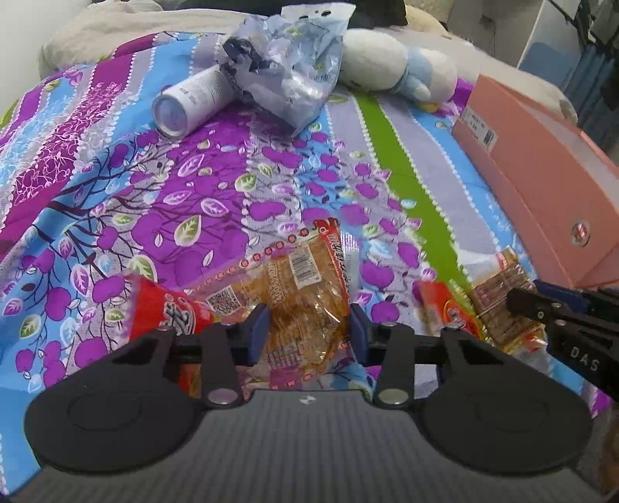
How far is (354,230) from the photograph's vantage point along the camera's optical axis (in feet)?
0.740

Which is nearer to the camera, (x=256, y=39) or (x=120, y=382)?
(x=120, y=382)

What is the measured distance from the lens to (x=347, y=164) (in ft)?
0.972

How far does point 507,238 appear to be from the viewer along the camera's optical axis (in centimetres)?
26.7

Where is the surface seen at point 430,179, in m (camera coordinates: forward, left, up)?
(0.302, -0.137, 0.072)

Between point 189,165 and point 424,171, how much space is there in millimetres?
254

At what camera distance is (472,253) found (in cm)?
24.0

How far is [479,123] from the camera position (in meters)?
0.332

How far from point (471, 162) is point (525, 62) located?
75.34 inches

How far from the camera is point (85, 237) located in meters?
0.165

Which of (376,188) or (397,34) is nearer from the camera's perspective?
(376,188)

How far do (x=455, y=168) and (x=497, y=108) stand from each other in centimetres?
10.8

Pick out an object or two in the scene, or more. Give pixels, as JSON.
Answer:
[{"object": "clear orange-filled packet", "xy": [306, 286]}]

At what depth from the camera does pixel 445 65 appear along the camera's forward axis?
1.226 ft

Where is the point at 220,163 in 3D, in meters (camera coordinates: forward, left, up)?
(0.244, 0.079, 0.071)

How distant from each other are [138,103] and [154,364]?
0.352m

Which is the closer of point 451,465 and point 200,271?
point 451,465

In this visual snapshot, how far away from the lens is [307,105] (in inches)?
10.20
